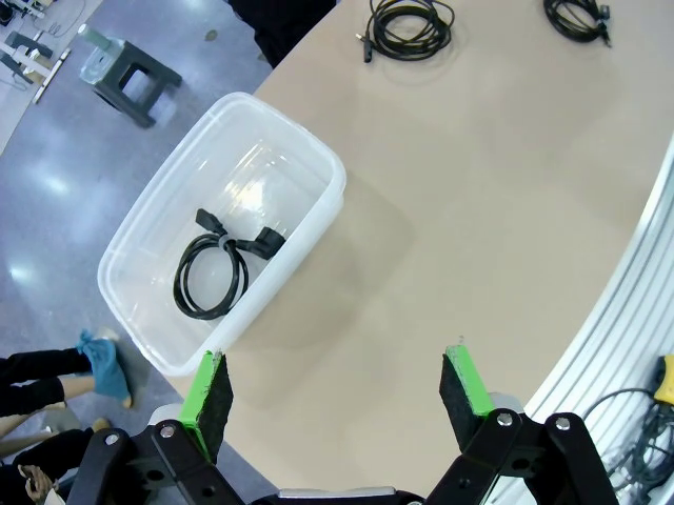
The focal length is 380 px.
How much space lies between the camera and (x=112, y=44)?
1.353 metres

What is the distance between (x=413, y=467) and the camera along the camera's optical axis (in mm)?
446

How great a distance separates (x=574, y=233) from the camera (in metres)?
0.441

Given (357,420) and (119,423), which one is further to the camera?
(119,423)

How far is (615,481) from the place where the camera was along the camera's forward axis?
46.3 cm

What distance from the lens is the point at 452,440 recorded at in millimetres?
441

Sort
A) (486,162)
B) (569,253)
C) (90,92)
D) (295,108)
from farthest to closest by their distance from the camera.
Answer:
(90,92), (295,108), (486,162), (569,253)

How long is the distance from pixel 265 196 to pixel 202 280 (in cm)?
15.3

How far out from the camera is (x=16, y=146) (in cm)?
207.9

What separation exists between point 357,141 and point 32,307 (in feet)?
7.567

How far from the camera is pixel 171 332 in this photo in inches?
19.74

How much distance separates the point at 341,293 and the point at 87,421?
190.6 cm

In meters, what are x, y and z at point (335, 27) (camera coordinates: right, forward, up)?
(-0.001, 0.564, 0.391)

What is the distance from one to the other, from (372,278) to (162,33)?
2.196 meters

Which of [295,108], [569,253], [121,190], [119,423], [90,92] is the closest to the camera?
[569,253]

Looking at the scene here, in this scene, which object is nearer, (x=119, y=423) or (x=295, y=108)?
(x=295, y=108)

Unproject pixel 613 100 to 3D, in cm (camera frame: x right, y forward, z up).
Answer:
(43.3, 44.6, 24.8)

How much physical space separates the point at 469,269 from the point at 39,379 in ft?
5.344

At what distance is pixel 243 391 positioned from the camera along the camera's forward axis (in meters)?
0.511

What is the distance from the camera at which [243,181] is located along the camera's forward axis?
1.784 feet

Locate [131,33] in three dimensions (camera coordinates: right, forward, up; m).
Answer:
(-1.323, 1.910, 1.462)

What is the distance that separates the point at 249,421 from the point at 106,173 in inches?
71.08

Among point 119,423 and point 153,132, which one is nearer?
point 119,423
